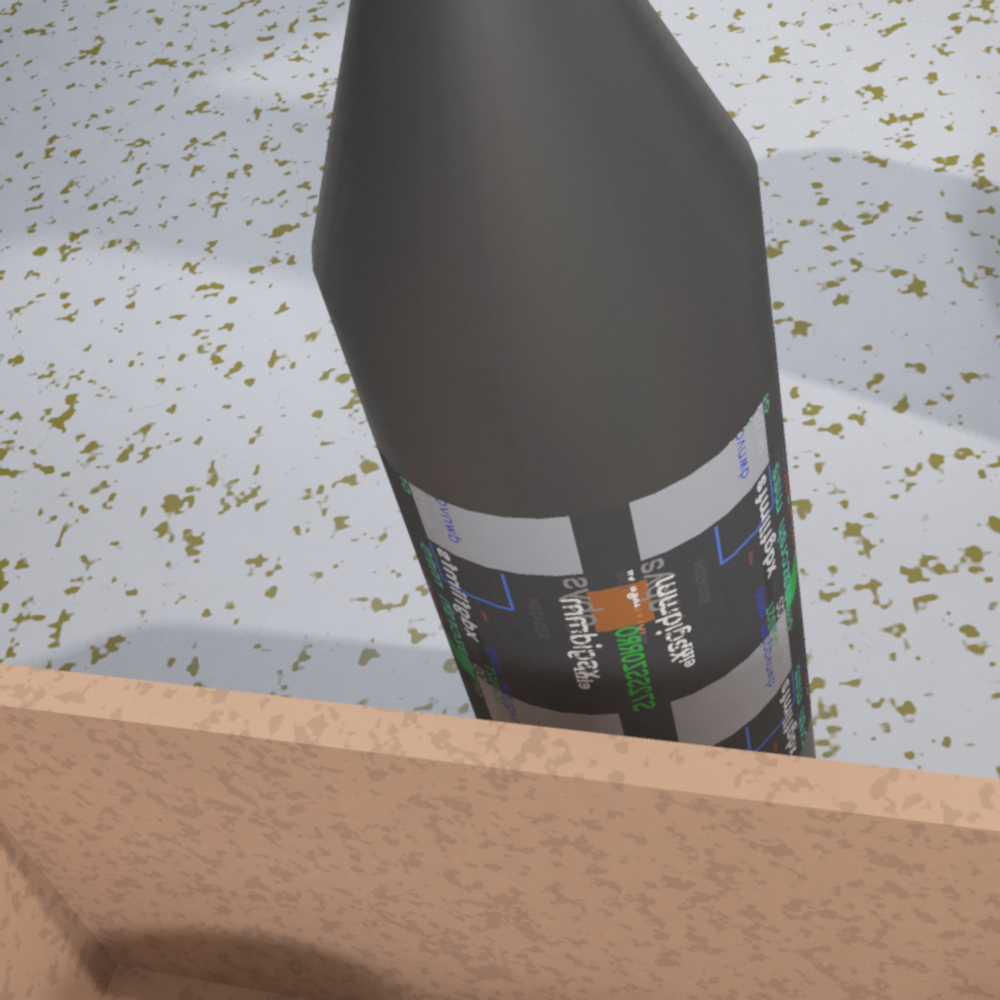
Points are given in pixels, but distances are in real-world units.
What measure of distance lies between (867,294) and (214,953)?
0.939ft

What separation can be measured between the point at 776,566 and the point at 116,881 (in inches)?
6.44

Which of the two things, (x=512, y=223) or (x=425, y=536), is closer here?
(x=512, y=223)

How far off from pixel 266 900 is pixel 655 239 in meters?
0.177

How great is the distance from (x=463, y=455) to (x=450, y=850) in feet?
0.272

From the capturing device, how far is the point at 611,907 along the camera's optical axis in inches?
11.87

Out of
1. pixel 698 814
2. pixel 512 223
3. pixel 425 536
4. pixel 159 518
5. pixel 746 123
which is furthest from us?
pixel 746 123

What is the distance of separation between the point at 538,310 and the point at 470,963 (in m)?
0.162

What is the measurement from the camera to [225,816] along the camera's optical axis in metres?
0.316

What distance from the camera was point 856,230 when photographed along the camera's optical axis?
532mm

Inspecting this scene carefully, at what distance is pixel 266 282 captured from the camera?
0.577m

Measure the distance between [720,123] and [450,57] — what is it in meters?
0.050

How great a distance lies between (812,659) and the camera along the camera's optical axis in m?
0.421

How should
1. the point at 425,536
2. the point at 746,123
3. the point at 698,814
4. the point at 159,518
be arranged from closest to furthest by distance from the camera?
the point at 698,814 → the point at 425,536 → the point at 159,518 → the point at 746,123

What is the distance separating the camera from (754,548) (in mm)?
295

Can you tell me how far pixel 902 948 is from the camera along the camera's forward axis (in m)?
0.284

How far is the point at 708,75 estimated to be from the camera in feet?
1.998

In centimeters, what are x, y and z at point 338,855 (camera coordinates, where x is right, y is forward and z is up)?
(-3.2, 31.6, -7.0)

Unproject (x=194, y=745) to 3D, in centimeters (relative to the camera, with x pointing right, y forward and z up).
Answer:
(-5.7, 29.6, -4.5)

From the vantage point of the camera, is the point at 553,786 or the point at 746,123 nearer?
the point at 553,786

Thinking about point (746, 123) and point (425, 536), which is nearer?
point (425, 536)

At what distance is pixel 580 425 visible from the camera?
253mm

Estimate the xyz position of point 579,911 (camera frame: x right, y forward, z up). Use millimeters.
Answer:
(15, 306, -79)
